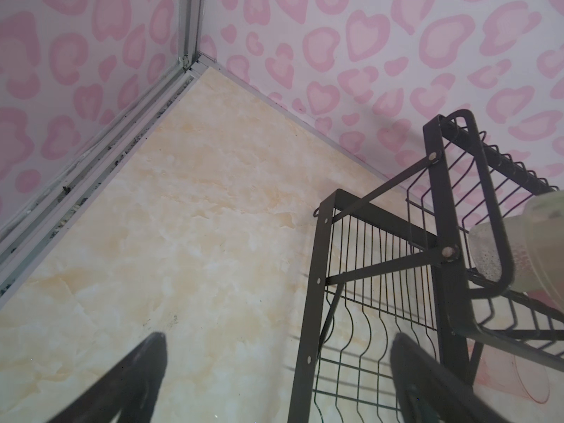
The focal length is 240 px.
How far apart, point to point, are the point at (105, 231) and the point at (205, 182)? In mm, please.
154 mm
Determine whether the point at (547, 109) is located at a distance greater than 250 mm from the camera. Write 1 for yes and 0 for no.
1
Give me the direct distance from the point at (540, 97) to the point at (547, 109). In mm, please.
28 mm
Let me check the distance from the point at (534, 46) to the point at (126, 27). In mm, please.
601 mm
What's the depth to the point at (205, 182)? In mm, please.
395 mm
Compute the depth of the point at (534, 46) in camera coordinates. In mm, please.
357 mm
